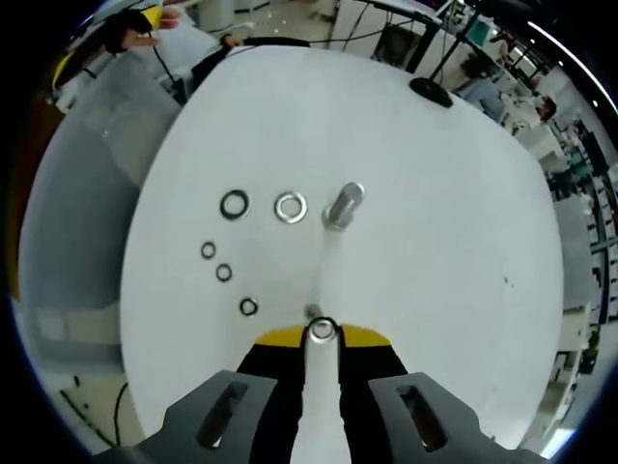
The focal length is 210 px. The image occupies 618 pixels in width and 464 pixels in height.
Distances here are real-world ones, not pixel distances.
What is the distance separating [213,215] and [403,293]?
226 mm

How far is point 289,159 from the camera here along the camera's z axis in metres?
0.23

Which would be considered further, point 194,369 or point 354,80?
point 354,80

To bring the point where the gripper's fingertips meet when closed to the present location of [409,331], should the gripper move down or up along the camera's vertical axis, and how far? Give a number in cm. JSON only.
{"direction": "down", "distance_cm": 4.7}

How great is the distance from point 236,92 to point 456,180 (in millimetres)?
382

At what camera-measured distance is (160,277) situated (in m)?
0.18

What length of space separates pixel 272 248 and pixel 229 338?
0.10 m

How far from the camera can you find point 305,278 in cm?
20.0

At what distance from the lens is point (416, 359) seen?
7.54 inches

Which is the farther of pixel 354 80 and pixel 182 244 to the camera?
pixel 354 80

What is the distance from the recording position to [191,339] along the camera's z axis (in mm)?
168

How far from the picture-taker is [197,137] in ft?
0.74

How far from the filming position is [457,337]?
0.20m

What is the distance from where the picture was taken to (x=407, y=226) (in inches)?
9.02

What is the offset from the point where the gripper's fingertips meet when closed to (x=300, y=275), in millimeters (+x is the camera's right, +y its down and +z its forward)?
(-18, -23, 75)

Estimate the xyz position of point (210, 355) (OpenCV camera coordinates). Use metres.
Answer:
(-0.110, 0.124, 0.167)

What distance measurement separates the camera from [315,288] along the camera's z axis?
0.20m

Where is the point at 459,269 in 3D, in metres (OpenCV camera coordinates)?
(0.195, 0.045, 0.227)

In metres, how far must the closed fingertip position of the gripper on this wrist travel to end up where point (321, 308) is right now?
0.07

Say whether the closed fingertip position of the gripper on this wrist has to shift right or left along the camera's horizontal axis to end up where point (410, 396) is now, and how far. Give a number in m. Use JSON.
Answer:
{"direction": "right", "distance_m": 0.029}

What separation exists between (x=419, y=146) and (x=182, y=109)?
388mm

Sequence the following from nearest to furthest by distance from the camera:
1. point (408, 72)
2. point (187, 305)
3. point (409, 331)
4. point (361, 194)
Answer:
point (361, 194), point (187, 305), point (409, 331), point (408, 72)

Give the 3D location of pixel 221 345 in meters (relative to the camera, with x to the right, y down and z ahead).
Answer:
(-0.095, 0.111, 0.172)

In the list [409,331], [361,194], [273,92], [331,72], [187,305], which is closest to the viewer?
[361,194]

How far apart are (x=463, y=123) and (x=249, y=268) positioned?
1.653ft

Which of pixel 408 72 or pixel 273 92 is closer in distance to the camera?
pixel 273 92

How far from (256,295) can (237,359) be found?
0.07 m
